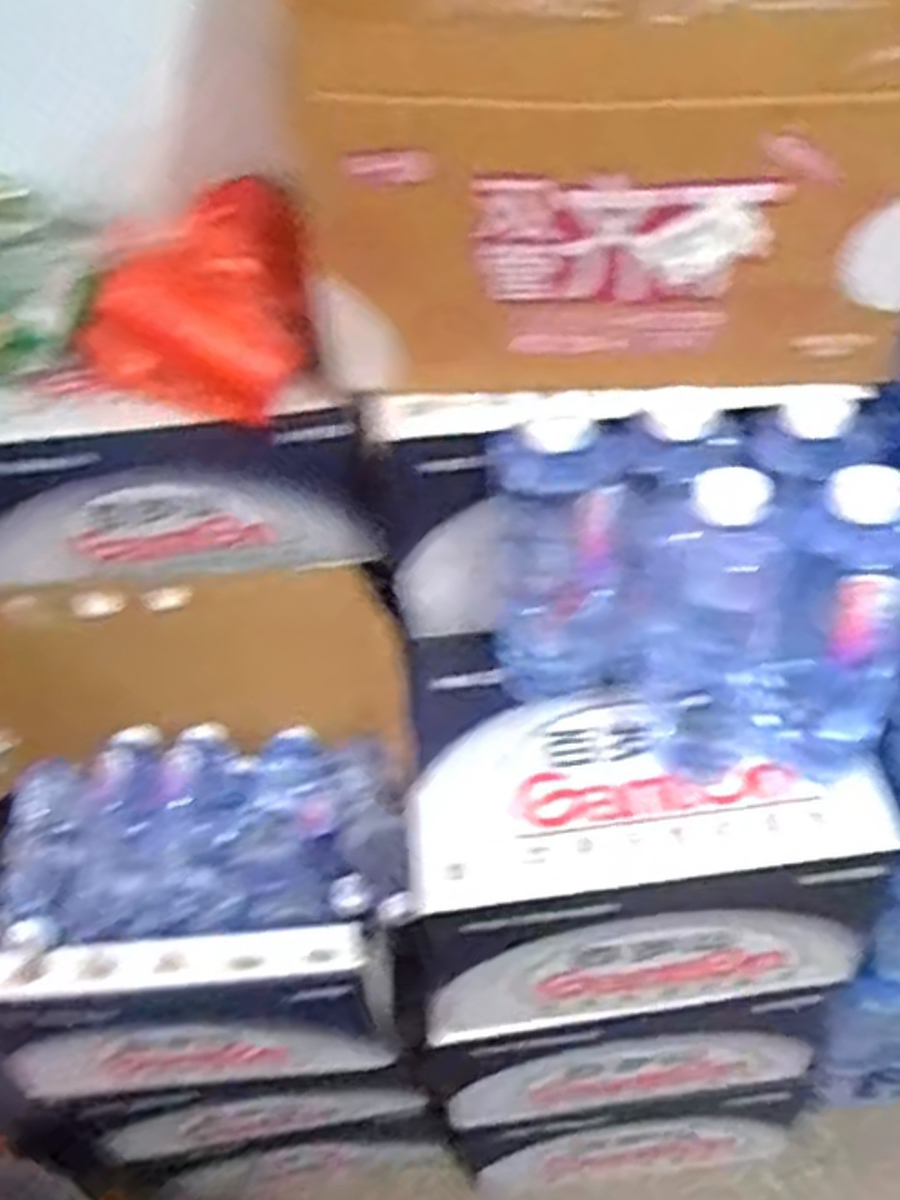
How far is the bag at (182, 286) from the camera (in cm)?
87.7
